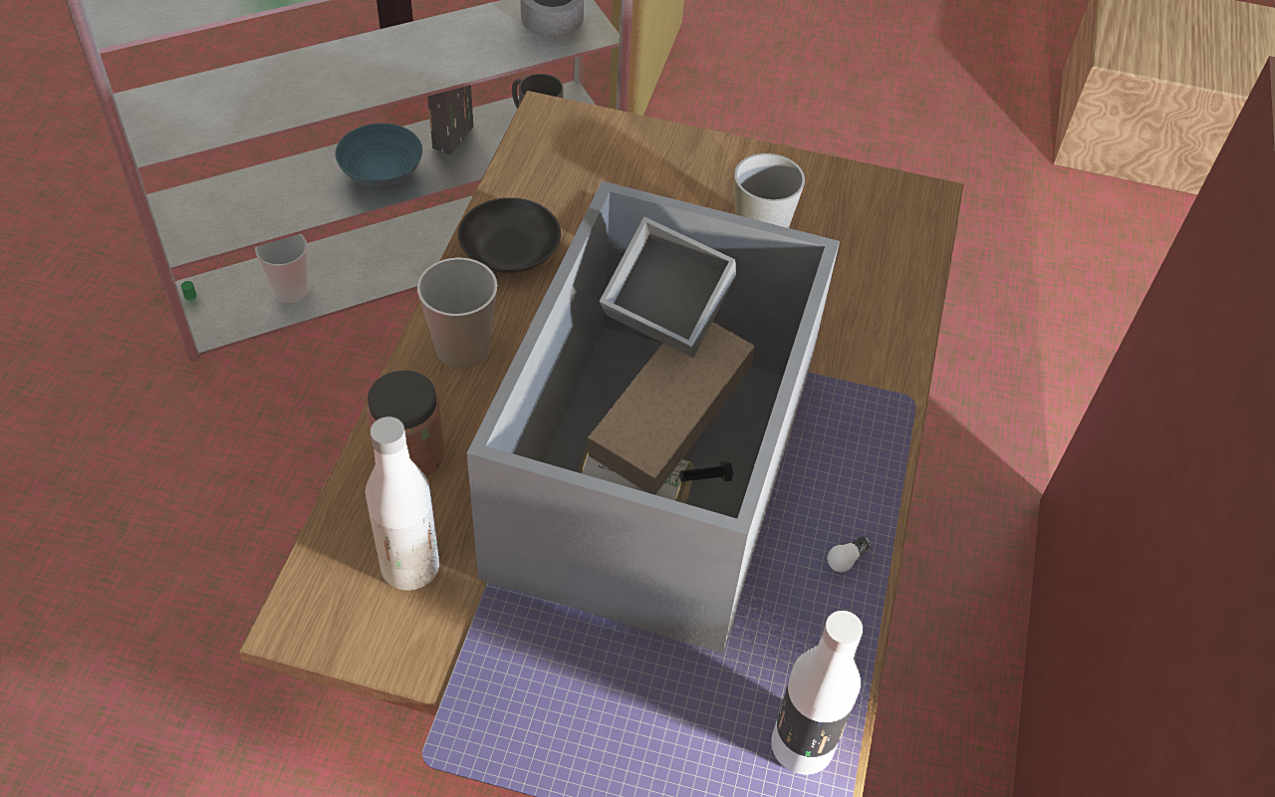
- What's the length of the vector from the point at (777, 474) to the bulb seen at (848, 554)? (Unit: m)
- 0.13 m
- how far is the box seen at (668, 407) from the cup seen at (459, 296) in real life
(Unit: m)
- 0.33 m
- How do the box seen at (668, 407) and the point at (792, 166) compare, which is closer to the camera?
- the box seen at (668, 407)
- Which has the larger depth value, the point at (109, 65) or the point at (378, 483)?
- the point at (109, 65)
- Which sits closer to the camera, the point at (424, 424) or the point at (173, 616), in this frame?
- the point at (424, 424)
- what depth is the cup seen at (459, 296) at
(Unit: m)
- 1.51 m
